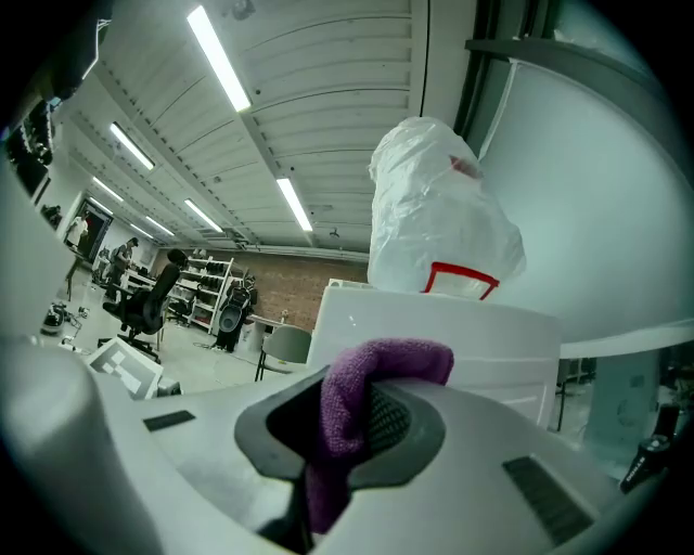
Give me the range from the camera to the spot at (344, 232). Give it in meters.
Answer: About 3.366 m.
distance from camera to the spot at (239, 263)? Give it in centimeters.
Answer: About 415.2 cm.
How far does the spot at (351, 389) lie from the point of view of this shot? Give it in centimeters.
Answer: About 7.3 cm.
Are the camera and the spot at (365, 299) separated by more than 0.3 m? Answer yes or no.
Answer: No.
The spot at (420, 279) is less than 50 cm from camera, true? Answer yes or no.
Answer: Yes.
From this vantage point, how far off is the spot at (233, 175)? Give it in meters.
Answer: About 2.123 m.
